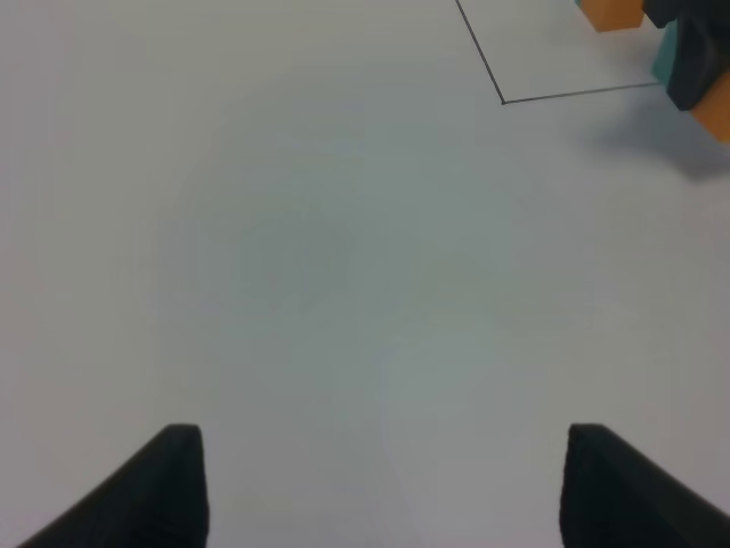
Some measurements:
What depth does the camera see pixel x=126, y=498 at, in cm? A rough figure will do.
roughly 9 centimeters
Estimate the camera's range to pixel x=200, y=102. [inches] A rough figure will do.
roughly 21 inches
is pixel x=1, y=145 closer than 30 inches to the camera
yes
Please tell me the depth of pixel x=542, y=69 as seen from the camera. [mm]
roughly 566 millimeters
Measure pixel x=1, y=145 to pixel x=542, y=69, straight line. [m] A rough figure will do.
roughly 0.42 meters
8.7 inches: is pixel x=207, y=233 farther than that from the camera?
yes
